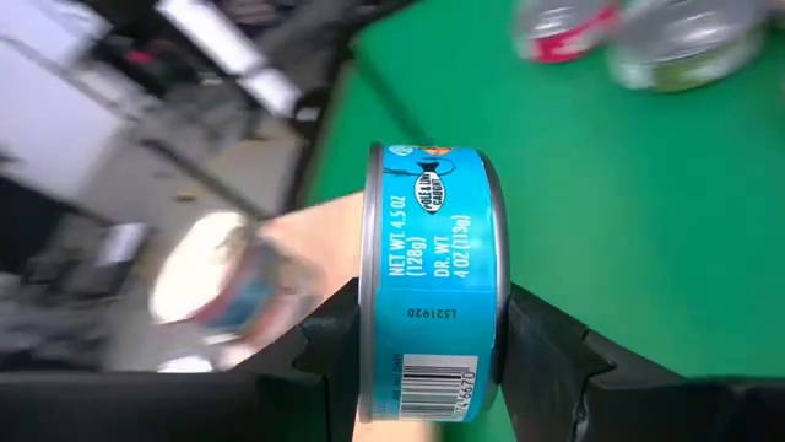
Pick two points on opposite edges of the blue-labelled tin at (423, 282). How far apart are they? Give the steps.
Actual span: about 3.4 cm
Edges: (360, 282), (509, 284)
Span in pixels = sqrt((509 - 360)^2 + (284 - 282)^2) = 149 px
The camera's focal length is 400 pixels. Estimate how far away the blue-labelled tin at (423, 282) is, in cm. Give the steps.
Depth = focal length * actual span / span in pixels = 400 * 3.4 / 149 = 9.1 cm
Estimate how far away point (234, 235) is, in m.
0.263
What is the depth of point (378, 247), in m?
0.090
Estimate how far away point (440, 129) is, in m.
0.399
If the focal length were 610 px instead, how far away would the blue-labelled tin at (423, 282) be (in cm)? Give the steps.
Depth = focal length * actual span / span in pixels = 610 * 3.4 / 149 = 13.9 cm
